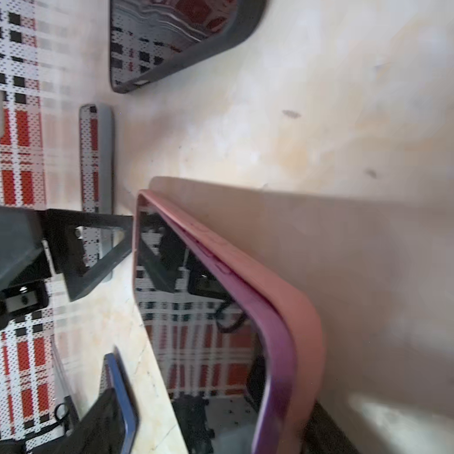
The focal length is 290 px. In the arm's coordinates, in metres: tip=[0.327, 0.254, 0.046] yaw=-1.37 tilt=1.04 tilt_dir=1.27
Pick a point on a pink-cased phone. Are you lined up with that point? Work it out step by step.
Pink-cased phone: at (277, 445)
Going straight down, the gripper lands at: (270, 376)
Gap right in the picture ≈ 0.029 m
Gap up in the picture ≈ 0.004 m
Picture right, in the arm's axes = (cos(yaw), sin(yaw)) = (cos(-1.37), sin(-1.37)) = (0.199, -0.980)
Picture up, in the arm's axes = (-sin(yaw), cos(yaw)) = (0.980, 0.199)
Move = gap right * picture right + gap up * picture up = 0.029 * (0.199, -0.980) + 0.004 * (0.980, 0.199) = (0.010, -0.028) m
Goal = tip + move = (0.327, 0.254) + (0.010, -0.028) = (0.337, 0.226) m
Length of the move = sqrt(0.010^2 + (-0.028)^2) = 0.030 m
Lined up (within 0.02 m)? 0.030 >= 0.02, so no
